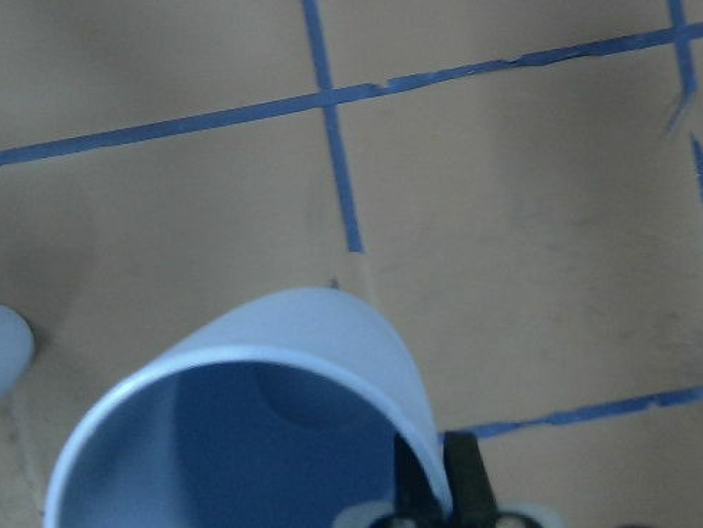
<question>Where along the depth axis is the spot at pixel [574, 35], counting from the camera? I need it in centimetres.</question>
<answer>roughly 41.7 cm</answer>
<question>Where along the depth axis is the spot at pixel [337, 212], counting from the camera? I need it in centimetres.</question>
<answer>roughly 44.1 cm</answer>
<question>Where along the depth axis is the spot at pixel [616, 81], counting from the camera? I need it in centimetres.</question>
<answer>roughly 41.8 cm</answer>
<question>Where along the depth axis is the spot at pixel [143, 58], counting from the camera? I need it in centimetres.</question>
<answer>roughly 43.9 cm</answer>
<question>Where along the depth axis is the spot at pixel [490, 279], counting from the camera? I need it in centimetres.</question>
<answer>roughly 43.8 cm</answer>
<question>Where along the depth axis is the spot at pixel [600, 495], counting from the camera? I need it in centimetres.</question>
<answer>roughly 44.8 cm</answer>
